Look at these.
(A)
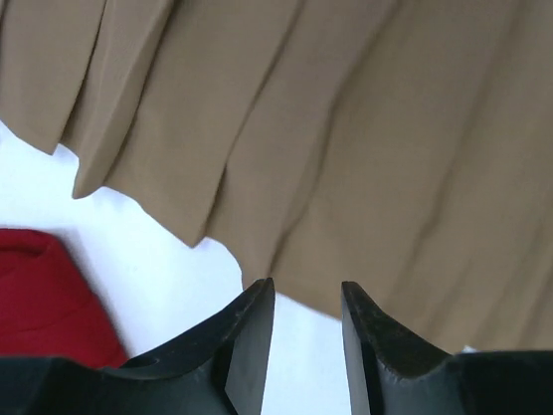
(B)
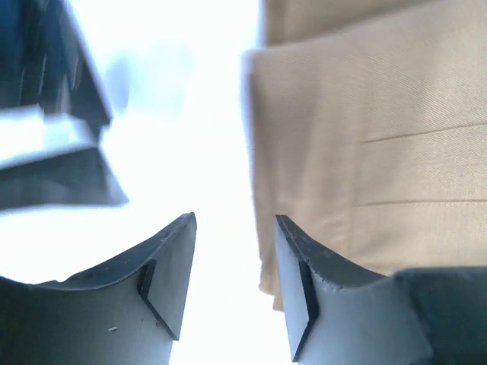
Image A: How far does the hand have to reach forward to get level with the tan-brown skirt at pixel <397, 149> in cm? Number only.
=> 11.5
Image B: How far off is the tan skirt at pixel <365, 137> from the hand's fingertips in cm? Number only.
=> 10.7
